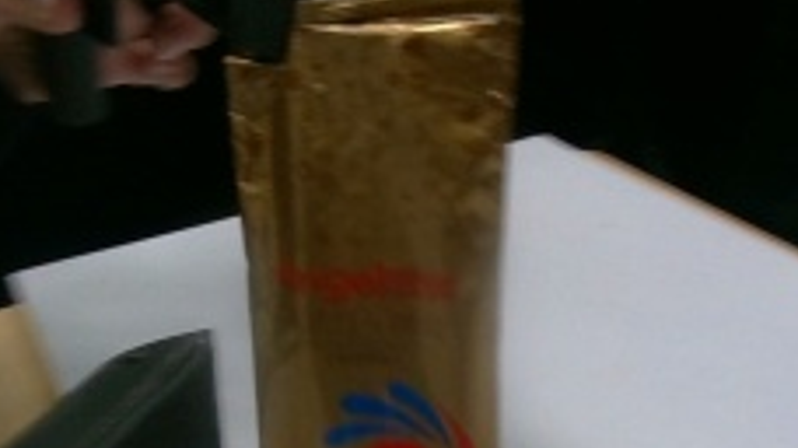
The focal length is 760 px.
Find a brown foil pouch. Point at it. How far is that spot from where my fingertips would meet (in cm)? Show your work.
Where the fingertips would meet: at (513, 383), depth ~ 11.2 cm
Brown foil pouch: at (376, 120), depth ~ 21.9 cm
Forward = object depth - fingertip depth = 21.9 - 11.2 = 10.7 cm
Right of the fingertips ~ -3.1 cm
Down from the fingertips ~ -6.9 cm
Total distance = sqrt(forward**2 + right**2 + down**2) = sqrt(10.7**2 + (-3.1)**2 + (-6.9)**2) = 13.1 cm
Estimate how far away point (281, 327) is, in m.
0.253
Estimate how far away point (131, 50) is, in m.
0.293
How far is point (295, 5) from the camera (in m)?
0.216
